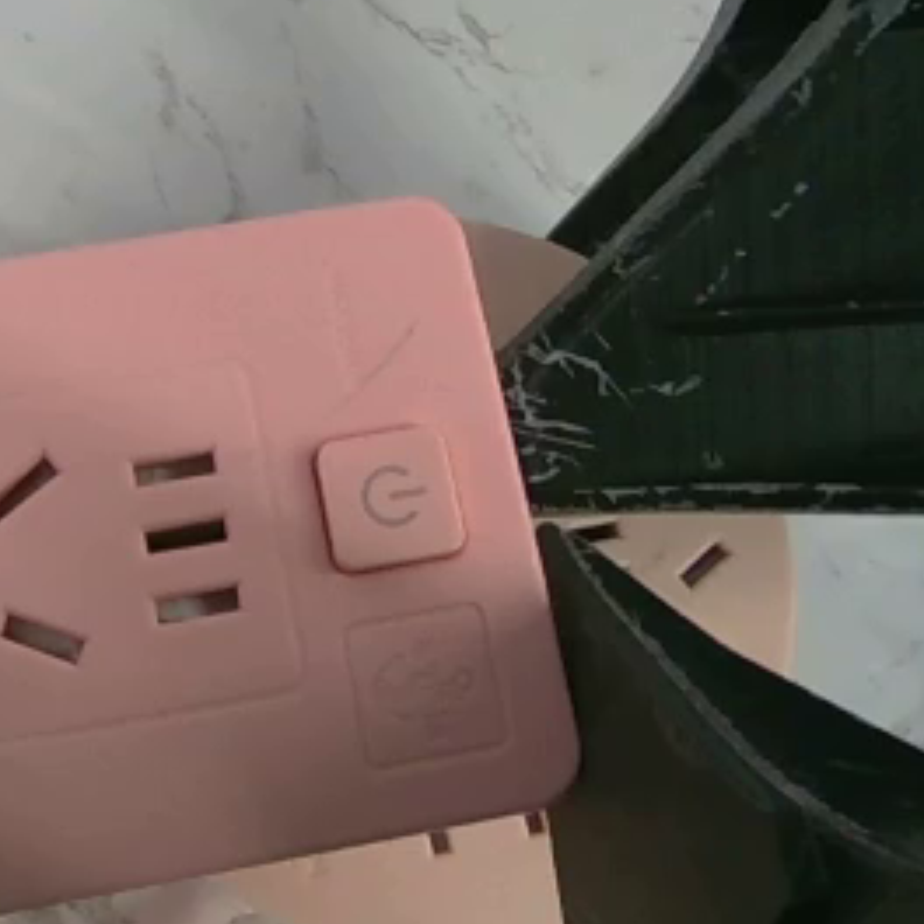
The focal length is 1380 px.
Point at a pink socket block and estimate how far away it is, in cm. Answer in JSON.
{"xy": [218, 593], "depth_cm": 12.2}
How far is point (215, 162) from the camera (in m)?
0.268
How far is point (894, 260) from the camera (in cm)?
16.1
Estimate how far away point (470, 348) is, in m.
0.126
